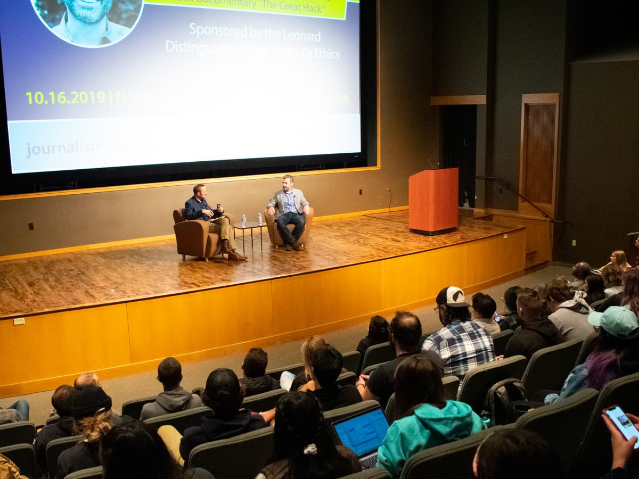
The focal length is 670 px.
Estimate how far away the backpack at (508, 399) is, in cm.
330.1
